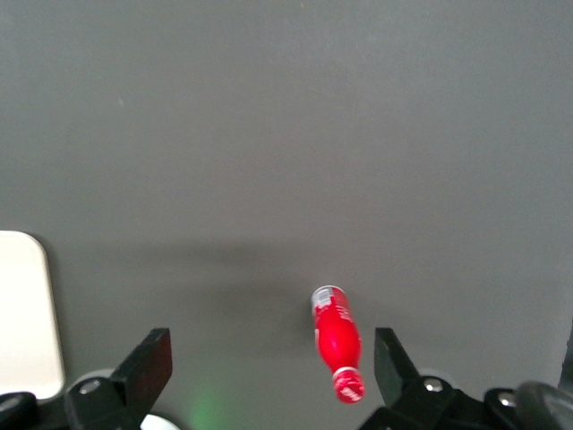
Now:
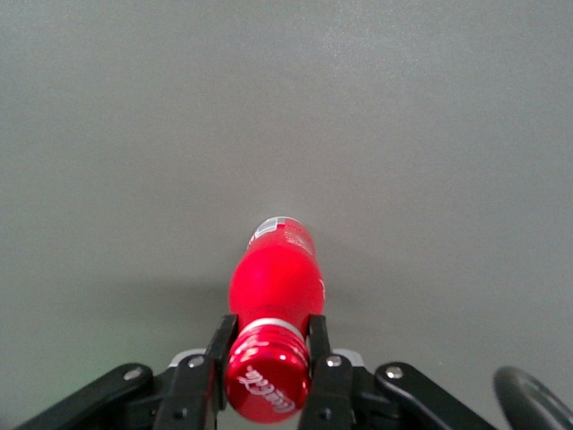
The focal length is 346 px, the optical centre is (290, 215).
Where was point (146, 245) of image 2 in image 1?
[252, 308]
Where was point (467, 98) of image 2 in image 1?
[429, 215]
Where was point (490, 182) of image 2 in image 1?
[444, 258]
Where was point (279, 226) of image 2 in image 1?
[331, 298]
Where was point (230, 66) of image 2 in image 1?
[295, 210]
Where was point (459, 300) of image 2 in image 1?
[430, 321]
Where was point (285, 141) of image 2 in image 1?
[328, 246]
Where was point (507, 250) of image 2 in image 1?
[455, 292]
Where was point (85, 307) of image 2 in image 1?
[219, 344]
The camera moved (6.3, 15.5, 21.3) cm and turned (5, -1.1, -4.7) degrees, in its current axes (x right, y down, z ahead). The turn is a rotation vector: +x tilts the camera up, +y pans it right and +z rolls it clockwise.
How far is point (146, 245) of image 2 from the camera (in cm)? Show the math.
In image 1: (252, 308)
Lens distortion: small
Without the rotation = (252, 308) rotated by (-5, 1.1, 4.7) degrees = (249, 338)
Disparity in x = 249 - 146 = 103 px
Pixels from centre = 249 - 290 = -41 px
Depth = (focal length * move right - pixels from centre * move ahead) / disparity = (346 * 6.3 - (-41) * 21.3) / 103 = (2179.8 - (-873.3)) / 103 = 3053.1 / 103 = 29.6 cm
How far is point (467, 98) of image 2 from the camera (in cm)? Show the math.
In image 1: (429, 215)
Lens distortion: small
Without the rotation = (429, 215) rotated by (-5, 1.1, 4.7) degrees = (436, 257)
Disparity in y = 257 - 98 = 159 px
Pixels from centre = 257 - 215 = 42 px
Depth = (focal length * move down - pixels from centre * move ahead) / disparity = (346 * 15.5 - 42 * 21.3) / 159 = (5363 - 894.6) / 159 = 4468.4 / 159 = 28.1 cm
